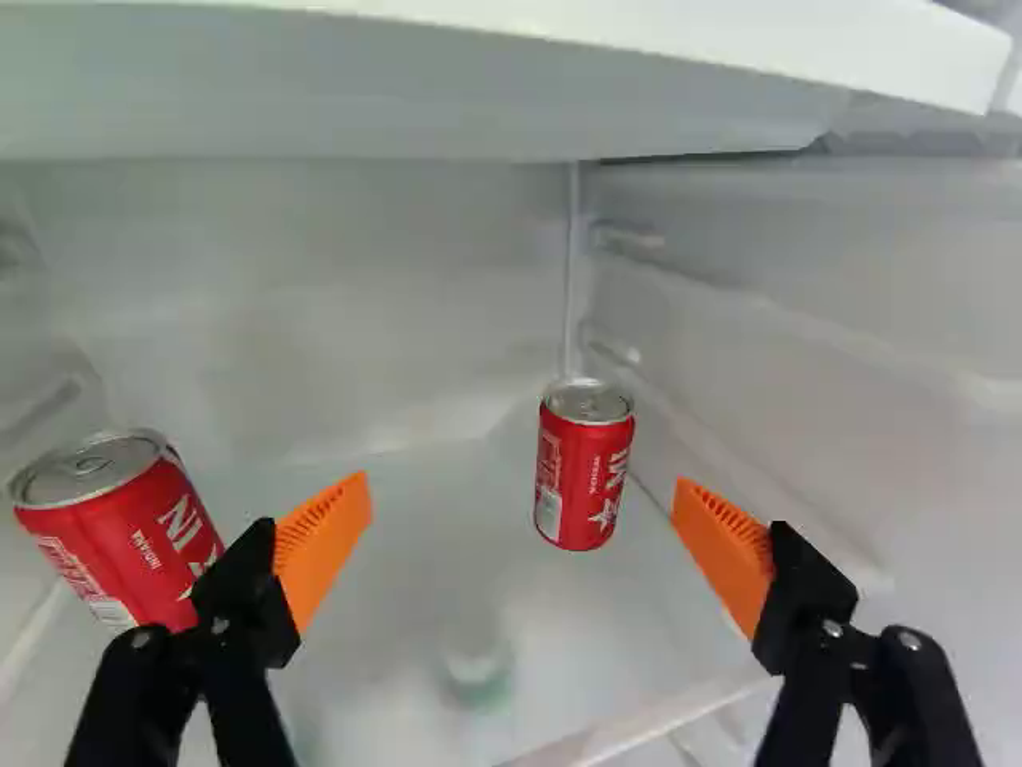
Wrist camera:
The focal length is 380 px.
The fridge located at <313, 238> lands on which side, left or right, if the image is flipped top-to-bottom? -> left
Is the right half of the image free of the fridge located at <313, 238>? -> yes
